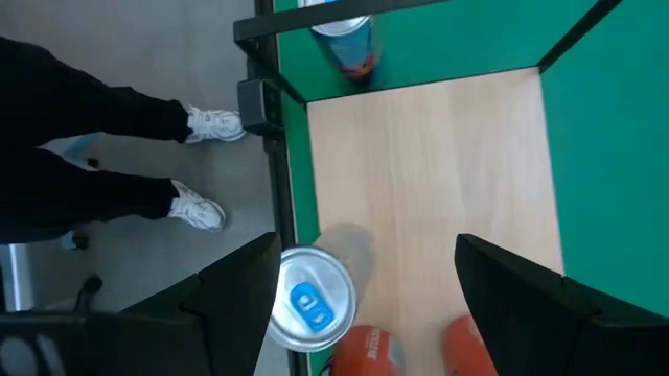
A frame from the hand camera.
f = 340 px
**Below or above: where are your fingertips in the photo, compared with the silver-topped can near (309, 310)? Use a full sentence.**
In the photo, the fingertips are above the silver-topped can near (309, 310).

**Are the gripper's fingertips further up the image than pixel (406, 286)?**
Yes.

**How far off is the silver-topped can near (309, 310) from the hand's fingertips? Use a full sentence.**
Measured at the fingertips, my distance to the silver-topped can near (309, 310) is 7.6 cm.

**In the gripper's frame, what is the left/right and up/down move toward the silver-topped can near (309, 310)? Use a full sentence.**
In the gripper frame, pointing the fingers straight at the silver-topped can near (309, 310) calls for a shift of 2.4 cm left and 6.0 cm down.

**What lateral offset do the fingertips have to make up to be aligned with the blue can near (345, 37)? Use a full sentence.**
The TCP must translate sideways to align with the blue can near (345, 37), by 0.5 cm left.

